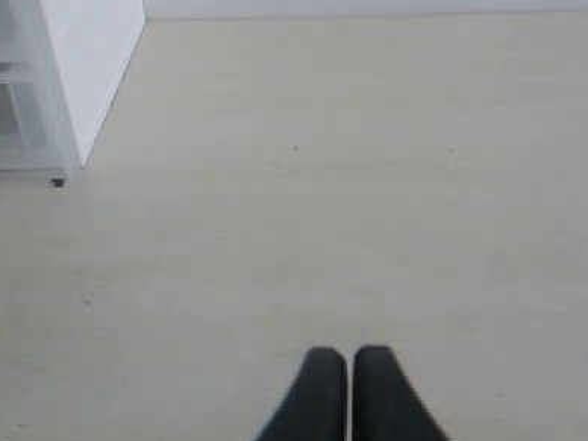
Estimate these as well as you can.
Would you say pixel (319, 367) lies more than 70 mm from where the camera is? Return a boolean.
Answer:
True
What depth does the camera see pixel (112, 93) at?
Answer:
Approximately 555 mm.
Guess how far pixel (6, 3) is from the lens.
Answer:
Approximately 417 mm.
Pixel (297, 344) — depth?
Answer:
Approximately 357 mm.
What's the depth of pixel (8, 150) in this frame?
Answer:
Approximately 480 mm.
